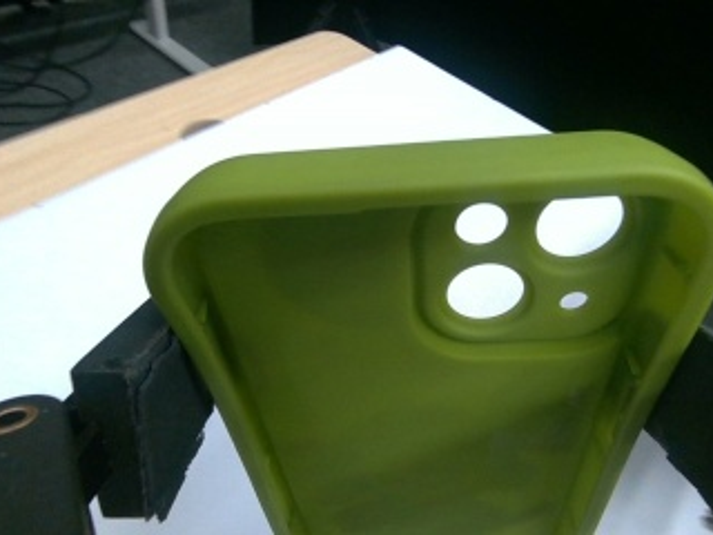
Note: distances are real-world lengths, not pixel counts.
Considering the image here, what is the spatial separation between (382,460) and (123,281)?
240mm

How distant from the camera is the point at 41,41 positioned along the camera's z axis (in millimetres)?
1545

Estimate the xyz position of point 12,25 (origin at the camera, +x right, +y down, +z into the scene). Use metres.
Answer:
(-1.094, -0.770, 1.571)

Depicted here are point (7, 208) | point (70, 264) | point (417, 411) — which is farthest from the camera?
point (7, 208)

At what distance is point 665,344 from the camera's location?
0.232 feet

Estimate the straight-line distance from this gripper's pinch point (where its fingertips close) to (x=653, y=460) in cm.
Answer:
24.8

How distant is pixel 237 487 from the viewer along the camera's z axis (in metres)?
0.23

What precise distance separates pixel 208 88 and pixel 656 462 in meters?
0.46

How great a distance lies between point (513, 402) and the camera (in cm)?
8.9

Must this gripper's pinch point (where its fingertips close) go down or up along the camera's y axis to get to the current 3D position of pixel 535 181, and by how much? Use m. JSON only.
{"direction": "up", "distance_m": 0.018}

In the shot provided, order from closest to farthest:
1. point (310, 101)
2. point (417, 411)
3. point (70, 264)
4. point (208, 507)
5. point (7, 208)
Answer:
point (417, 411), point (208, 507), point (70, 264), point (7, 208), point (310, 101)

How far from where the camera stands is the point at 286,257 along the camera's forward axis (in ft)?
0.23

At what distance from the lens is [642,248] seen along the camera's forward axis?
0.07m

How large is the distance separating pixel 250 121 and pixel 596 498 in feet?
1.23

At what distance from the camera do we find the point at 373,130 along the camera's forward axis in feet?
1.39

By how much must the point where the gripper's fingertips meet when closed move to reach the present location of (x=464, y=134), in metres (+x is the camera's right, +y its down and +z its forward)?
(0.086, -0.129, 0.328)

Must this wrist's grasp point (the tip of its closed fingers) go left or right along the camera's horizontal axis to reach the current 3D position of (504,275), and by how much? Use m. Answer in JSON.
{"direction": "right", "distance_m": 0.092}

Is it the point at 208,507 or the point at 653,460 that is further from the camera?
the point at 653,460

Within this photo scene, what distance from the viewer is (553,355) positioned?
0.08 m

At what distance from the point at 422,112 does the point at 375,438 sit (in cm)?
40.2

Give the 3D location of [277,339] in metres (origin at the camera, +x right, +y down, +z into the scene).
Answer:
(-0.013, 0.012, 0.081)

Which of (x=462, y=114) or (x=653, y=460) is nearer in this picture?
(x=653, y=460)

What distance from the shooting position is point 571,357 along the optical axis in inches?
3.27

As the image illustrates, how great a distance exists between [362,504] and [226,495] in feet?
0.45

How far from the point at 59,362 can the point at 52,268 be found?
64 millimetres

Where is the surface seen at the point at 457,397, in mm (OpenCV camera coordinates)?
(19, 24, 89)

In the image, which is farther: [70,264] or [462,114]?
[462,114]
